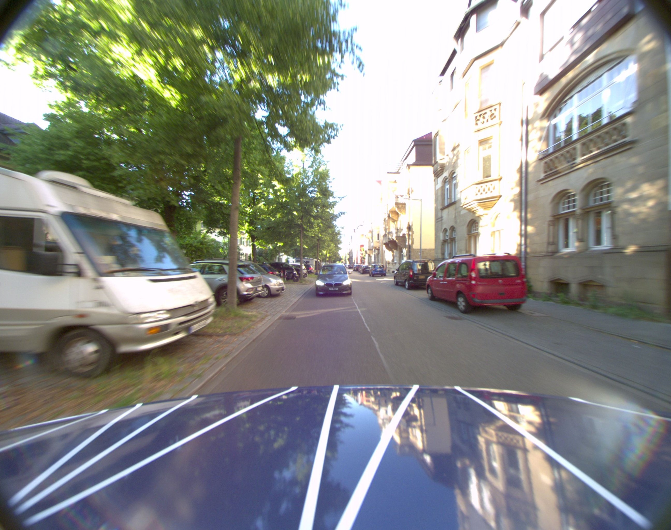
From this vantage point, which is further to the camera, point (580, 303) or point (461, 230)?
point (461, 230)

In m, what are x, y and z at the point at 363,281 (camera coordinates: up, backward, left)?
(-1.24, -21.69, -2.42)

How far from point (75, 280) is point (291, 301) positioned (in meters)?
7.93

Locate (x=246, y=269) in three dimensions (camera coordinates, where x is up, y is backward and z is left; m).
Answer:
(-0.06, -8.93, 3.43)

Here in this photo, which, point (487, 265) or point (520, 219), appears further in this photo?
point (520, 219)

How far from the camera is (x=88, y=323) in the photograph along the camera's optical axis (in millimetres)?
2840

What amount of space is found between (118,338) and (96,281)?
0.79 metres

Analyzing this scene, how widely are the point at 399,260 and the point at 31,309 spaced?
28.0 m

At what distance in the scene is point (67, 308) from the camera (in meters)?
2.80

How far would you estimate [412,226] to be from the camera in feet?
80.7

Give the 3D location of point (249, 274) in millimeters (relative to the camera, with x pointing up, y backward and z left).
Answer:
(-264, -8769, 3239)

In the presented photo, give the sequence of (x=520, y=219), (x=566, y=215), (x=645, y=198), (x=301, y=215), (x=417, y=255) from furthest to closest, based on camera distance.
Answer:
(x=417, y=255)
(x=301, y=215)
(x=520, y=219)
(x=566, y=215)
(x=645, y=198)

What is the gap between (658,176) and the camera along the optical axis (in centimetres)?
564

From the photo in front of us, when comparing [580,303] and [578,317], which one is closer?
[578,317]

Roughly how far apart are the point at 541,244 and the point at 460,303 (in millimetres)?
4509

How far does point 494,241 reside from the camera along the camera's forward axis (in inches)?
455

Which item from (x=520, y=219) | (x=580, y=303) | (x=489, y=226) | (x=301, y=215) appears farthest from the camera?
(x=301, y=215)

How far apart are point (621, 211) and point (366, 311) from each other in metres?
7.58

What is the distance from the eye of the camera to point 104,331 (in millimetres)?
2836

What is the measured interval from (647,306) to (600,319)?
3.01 ft

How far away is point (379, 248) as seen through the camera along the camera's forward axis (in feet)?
135

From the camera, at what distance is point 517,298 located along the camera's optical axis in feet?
22.3

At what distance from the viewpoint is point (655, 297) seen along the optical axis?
563cm
